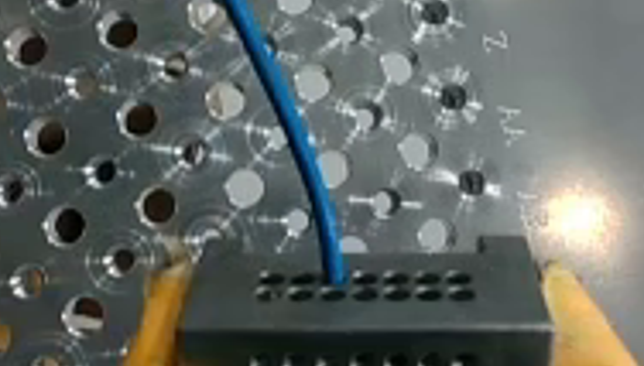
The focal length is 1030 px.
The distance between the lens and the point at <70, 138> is 0.227 metres.
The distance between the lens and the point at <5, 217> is 0.226 metres.
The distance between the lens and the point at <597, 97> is 0.236 metres.
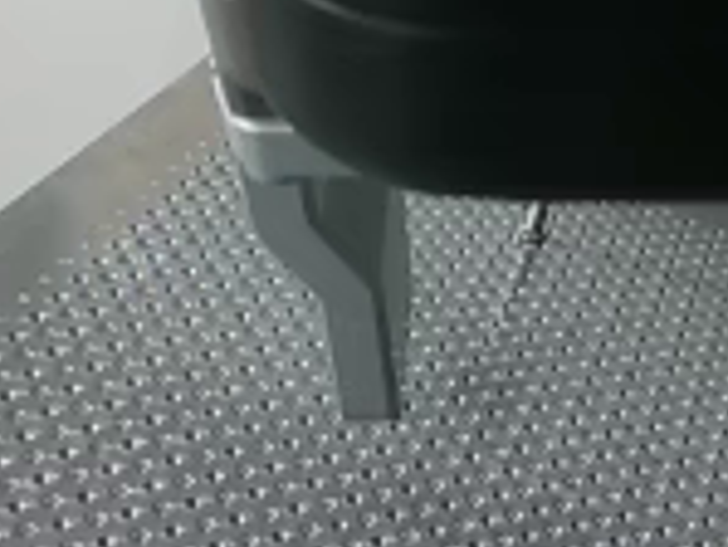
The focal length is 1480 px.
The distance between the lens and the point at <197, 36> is 1.695 metres.
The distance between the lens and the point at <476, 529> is 0.681 metres.
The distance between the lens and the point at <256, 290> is 0.804 metres.
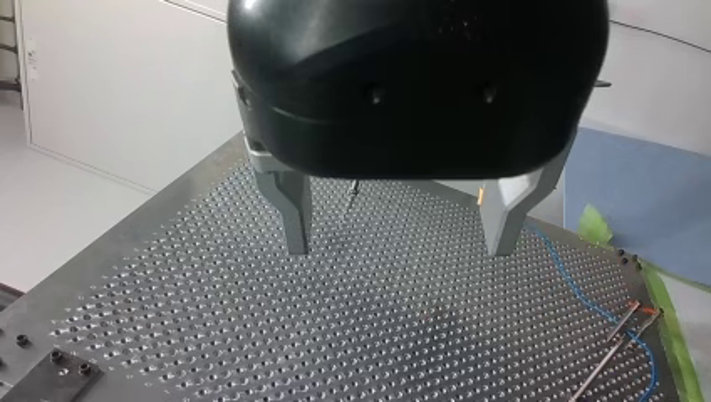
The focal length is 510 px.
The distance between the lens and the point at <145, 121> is 1.717 metres.
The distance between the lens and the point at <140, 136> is 1.753 metres.
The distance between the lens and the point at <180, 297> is 0.601 metres.
